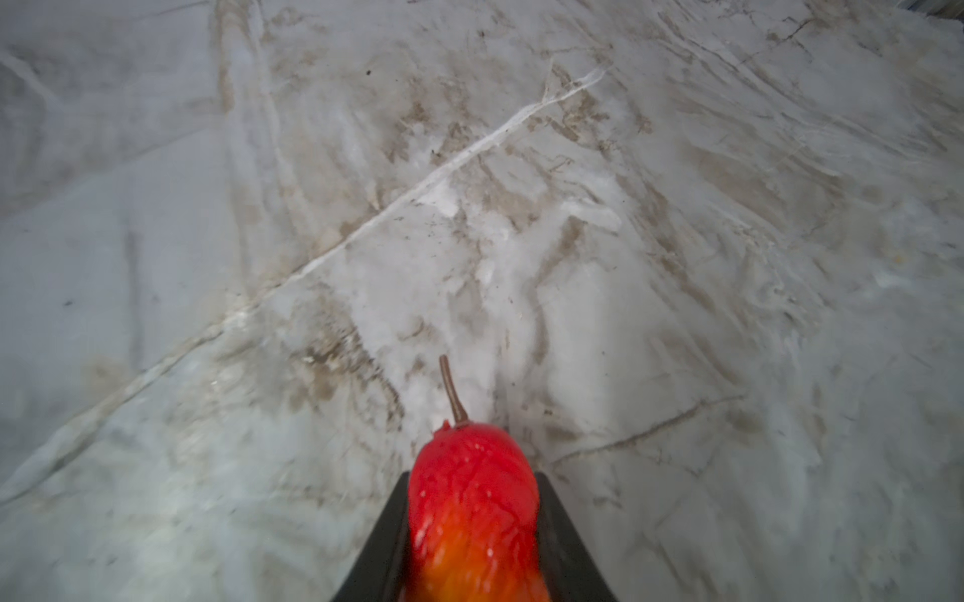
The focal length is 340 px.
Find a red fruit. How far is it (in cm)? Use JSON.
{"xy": [473, 490], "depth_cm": 6.9}
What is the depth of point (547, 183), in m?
0.166
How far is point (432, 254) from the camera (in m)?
0.143
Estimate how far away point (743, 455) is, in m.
0.132
